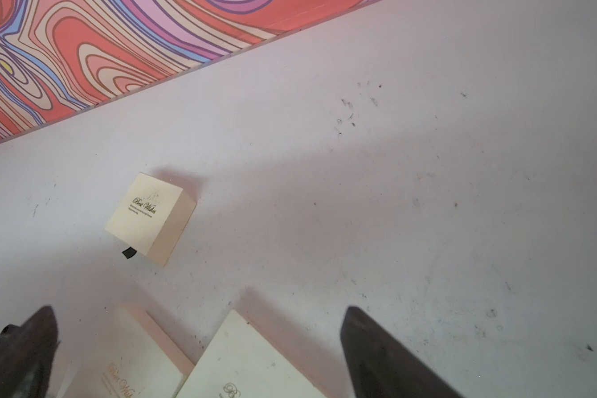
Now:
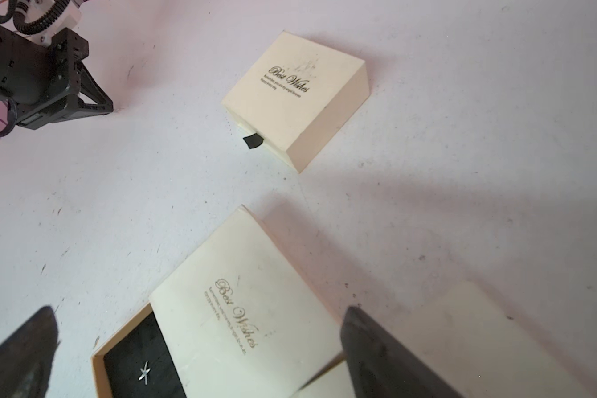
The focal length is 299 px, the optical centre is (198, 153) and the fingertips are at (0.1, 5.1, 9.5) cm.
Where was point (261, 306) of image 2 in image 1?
[136, 372]
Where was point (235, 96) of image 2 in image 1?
[113, 223]
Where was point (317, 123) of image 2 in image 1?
[162, 233]
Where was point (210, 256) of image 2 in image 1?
[103, 349]
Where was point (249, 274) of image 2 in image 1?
[128, 353]
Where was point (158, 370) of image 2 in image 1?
out of view
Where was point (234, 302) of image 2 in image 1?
[120, 377]
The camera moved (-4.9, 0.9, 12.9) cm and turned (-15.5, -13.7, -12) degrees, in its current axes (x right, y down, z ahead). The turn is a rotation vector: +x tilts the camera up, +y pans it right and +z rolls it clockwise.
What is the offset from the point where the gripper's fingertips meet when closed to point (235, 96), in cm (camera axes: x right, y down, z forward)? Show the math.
In image 1: (113, 223)
Lens distortion: small
Corrected for the turn = (113, 223) rotated by (15.5, 13.7, 12) degrees = (184, 129)
Shift in x = 184 - 235 = -51 px
Pixels from centre = 184 - 198 = -14 px
Depth = (focal length × move right - pixels from centre × move ahead) / shift = (299 × (-4.9) - (-14) × 12.9) / (-51) = (-1465.1 - (-180.6)) / (-51) = -1284.5 / (-51) = 25.2 cm
Right of the camera ≈ 3.2 cm
Down from the camera ≈ -4.5 cm
Offset = (right, down, depth) - fingertips = (3.2, -4.5, 25.2) - (0.1, 5.1, 9.5) = (3.1, -9.6, 15.7) cm
If I closed now, would that point be between the fingertips? no
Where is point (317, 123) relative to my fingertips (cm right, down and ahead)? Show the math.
In image 1: (162, 233)
Lens distortion: small
Corrected for the turn = (162, 233) rotated by (15.5, 13.7, 12) degrees = (227, 149)
Shift in x = 227 - 317 = -90 px
Pixels from centre = 227 - 198 = 29 px
Depth = (focal length × move right - pixels from centre × move ahead) / shift = (299 × (-4.9) - 29 × 12.9) / (-90) = (-1465.1 - 374.1) / (-90) = -1839.2 / (-90) = 20.4 cm
Right of the camera ≈ 8.2 cm
Down from the camera ≈ -1.9 cm
Offset = (right, down, depth) - fingertips = (8.2, -1.9, 20.4) - (0.1, 5.1, 9.5) = (8.1, -7.0, 10.9) cm
If I closed now, would that point be between the fingertips? no
